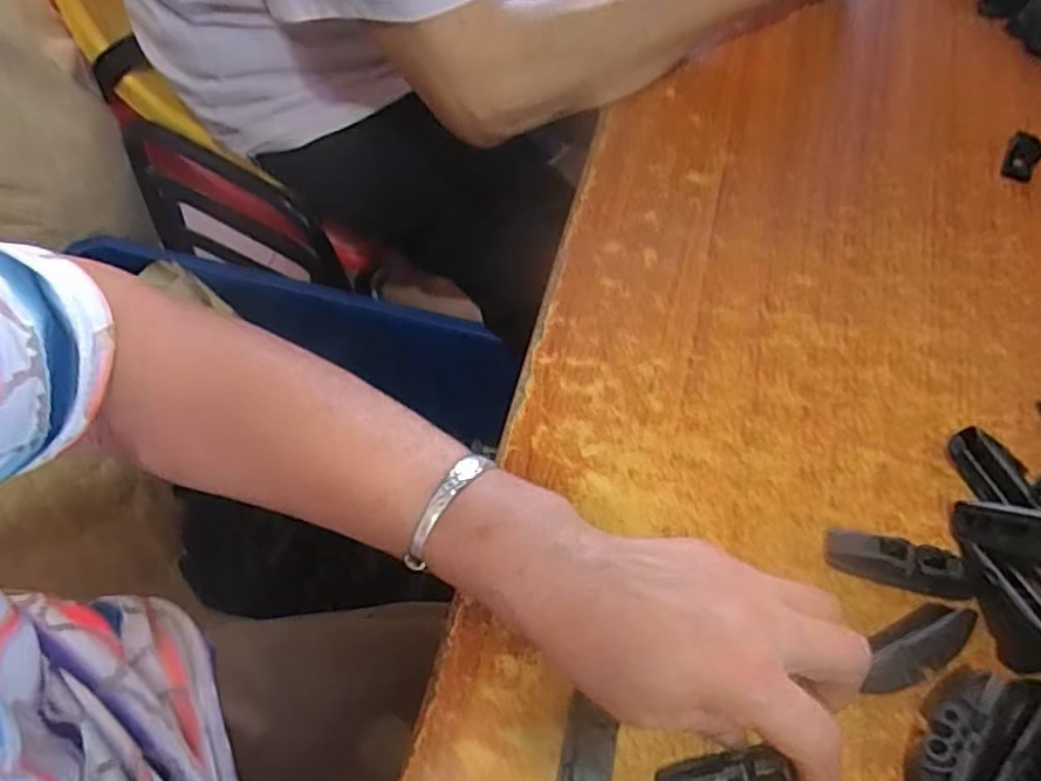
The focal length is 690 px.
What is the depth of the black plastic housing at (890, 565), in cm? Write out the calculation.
Edge pixels: (824, 546), (972, 581)
Real span ~ 7.5 cm
Span in pixels = sqrt((972 - 824)**2 + (581 - 546)**2) = 152 px
Depth = focal length * real span / span in pixels = 690 * 7.5 / 152 = 34.0 cm
